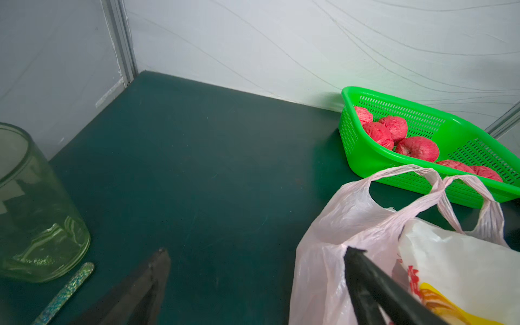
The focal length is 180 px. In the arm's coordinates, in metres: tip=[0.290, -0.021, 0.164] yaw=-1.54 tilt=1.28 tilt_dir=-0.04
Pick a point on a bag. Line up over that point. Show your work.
Bag: pixel (353, 222)
Going straight down, the gripper lands at: (228, 311)
Error right in the picture ≈ 0.149 m
Error up in the picture ≈ 0.082 m
Picture right, in the arm's axes = (cos(yaw), sin(yaw)) = (cos(-1.54), sin(-1.54)) = (0.031, -1.000)
Picture up, in the arm's axes = (-sin(yaw), cos(yaw)) = (1.000, 0.031)
Move = error right * picture right + error up * picture up = 0.149 * (0.031, -1.000) + 0.082 * (1.000, 0.031) = (0.087, -0.146) m
Goal = tip + move = (0.290, -0.021) + (0.087, -0.146) = (0.377, -0.167) m
Distance to move = sqrt(0.087^2 + (-0.146)^2) = 0.170 m
Lined up before the move (within 0.02 m)? 0.170 >= 0.02, so no
